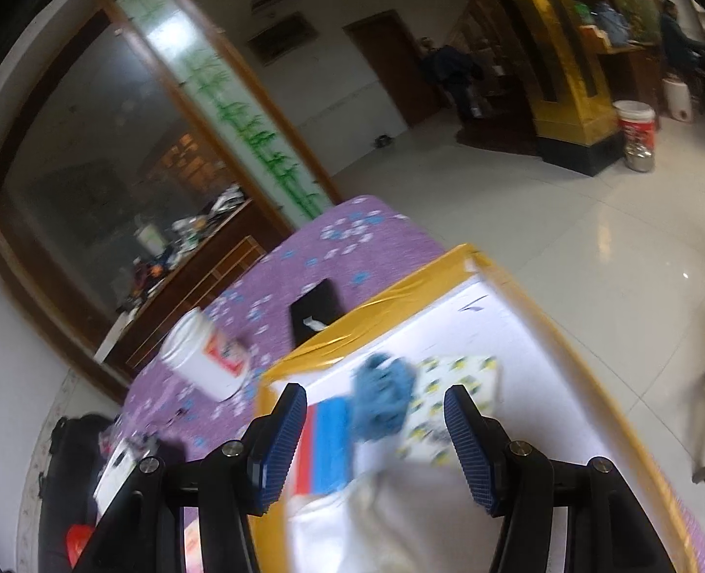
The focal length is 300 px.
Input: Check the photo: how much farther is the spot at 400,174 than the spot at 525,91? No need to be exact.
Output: 148cm
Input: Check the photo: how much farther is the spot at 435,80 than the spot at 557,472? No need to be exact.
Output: 222cm
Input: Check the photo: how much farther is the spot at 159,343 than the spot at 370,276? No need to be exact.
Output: 83cm
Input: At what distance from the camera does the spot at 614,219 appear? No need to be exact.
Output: 102cm
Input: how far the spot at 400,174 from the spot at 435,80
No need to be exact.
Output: 106cm
